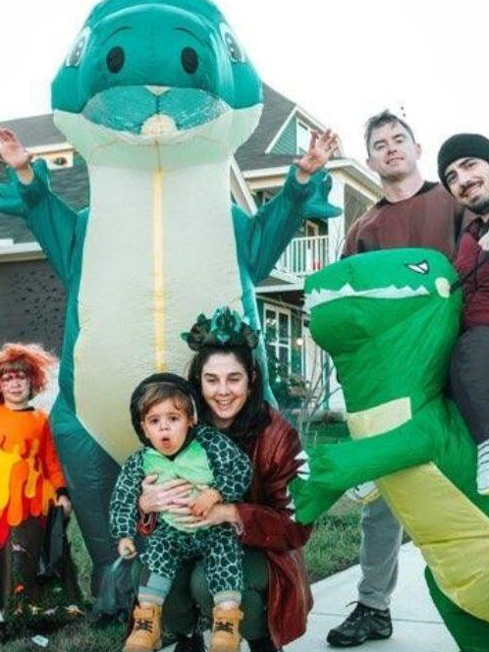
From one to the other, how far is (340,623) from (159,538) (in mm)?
1446

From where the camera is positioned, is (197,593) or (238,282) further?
(238,282)

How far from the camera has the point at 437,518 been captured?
2649 millimetres

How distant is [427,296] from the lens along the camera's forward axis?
2704 mm

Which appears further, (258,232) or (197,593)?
(258,232)

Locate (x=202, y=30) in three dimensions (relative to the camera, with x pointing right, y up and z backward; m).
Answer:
(-0.16, 1.13, -3.56)

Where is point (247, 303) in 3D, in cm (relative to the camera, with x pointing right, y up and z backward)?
(1, 9, -370)

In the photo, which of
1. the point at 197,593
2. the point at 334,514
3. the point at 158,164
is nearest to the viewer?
the point at 197,593

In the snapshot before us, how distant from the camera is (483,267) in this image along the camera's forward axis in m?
2.75

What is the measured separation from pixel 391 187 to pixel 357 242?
10.0 inches

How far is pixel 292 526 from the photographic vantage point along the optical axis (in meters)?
3.07

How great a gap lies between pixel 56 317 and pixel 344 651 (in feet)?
32.0

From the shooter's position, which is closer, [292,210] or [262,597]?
[262,597]

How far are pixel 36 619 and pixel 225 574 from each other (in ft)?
4.55

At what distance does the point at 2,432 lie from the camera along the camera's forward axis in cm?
386

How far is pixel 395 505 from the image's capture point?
8.95 ft

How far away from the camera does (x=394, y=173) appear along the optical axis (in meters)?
3.62

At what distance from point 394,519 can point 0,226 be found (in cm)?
1081

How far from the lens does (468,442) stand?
265 centimetres

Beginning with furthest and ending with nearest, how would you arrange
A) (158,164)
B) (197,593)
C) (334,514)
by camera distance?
(334,514)
(158,164)
(197,593)

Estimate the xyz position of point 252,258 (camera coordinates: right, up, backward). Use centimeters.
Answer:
(3, 27, -373)

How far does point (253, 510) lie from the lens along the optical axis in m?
2.97

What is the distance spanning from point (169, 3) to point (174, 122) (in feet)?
1.71
